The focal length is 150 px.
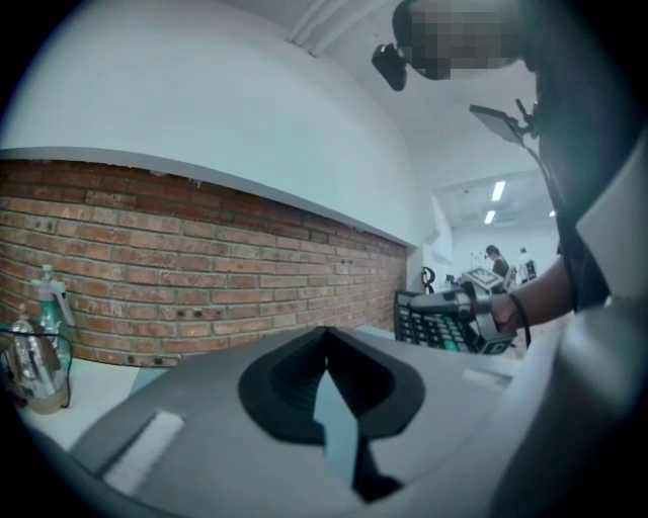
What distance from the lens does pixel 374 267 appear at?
113.9cm

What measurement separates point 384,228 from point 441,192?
1.32m

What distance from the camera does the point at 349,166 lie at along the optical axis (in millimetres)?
792

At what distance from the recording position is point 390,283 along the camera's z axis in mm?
1318

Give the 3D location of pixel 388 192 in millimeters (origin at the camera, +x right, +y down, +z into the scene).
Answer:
(502, -485, 1105)

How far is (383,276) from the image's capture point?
1.24 m

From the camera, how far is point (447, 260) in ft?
11.77

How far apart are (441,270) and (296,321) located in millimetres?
4155

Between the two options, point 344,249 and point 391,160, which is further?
point 391,160

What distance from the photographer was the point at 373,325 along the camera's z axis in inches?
43.16

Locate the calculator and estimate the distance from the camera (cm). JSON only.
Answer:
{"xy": [437, 323], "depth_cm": 22.3}

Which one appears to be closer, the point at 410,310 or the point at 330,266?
the point at 410,310

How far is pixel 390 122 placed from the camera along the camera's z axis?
149.0 cm

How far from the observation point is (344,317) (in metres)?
0.89

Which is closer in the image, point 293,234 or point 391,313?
point 293,234

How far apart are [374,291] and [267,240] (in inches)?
34.17

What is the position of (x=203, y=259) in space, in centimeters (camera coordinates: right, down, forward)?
(-41.2, 1.7, 44.5)

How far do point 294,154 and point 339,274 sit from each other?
0.65 m
